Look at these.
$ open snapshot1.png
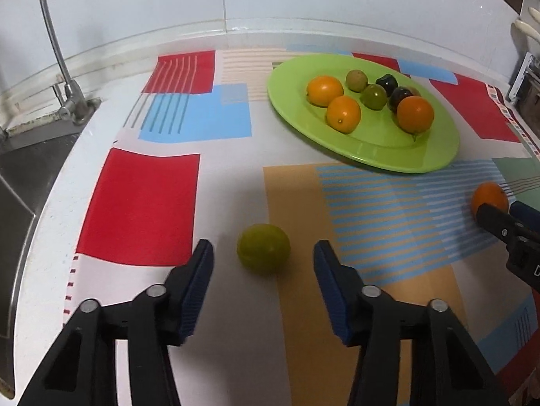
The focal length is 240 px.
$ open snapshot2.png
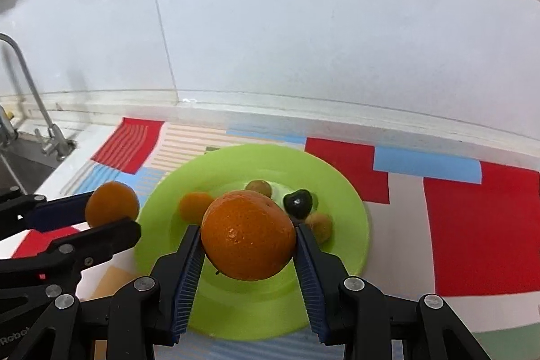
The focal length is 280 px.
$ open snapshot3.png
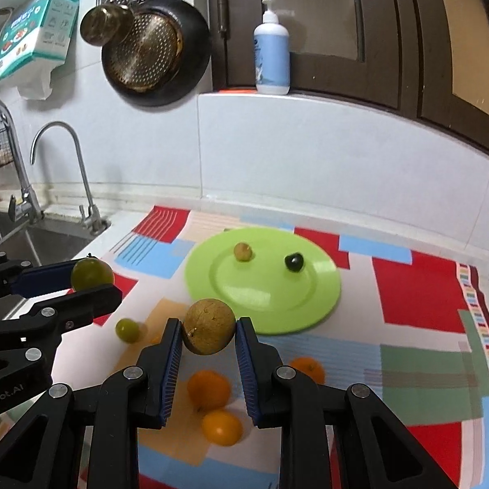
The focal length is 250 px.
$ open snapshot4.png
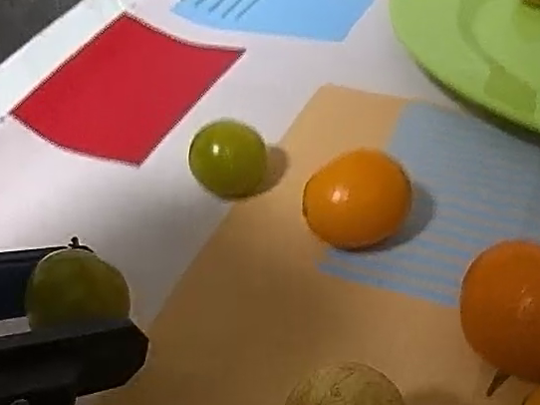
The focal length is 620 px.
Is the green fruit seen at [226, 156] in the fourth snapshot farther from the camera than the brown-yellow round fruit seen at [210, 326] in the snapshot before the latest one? Yes
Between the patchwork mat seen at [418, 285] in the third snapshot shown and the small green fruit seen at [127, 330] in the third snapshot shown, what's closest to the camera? small green fruit
